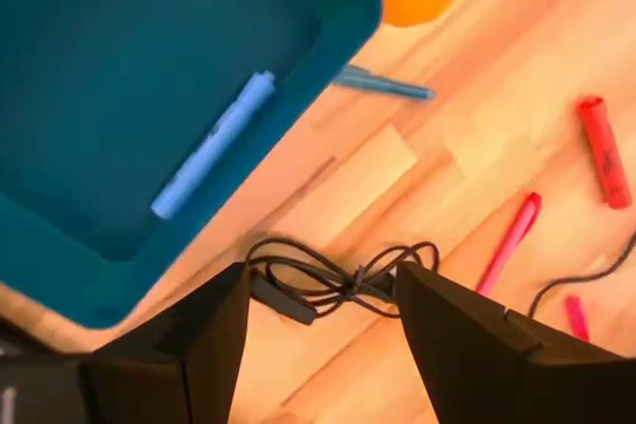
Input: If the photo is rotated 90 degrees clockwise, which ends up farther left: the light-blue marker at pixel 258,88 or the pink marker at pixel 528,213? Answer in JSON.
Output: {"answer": "the pink marker"}
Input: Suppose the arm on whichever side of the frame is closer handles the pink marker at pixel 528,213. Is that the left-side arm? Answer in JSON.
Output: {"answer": "no"}
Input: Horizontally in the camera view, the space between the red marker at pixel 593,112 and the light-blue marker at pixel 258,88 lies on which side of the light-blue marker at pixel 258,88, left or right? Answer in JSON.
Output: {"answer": "right"}
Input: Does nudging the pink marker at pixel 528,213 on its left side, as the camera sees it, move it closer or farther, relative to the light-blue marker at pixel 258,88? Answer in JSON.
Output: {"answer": "farther"}
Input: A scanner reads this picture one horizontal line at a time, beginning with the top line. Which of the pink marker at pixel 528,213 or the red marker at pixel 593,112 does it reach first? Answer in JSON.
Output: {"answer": "the red marker"}
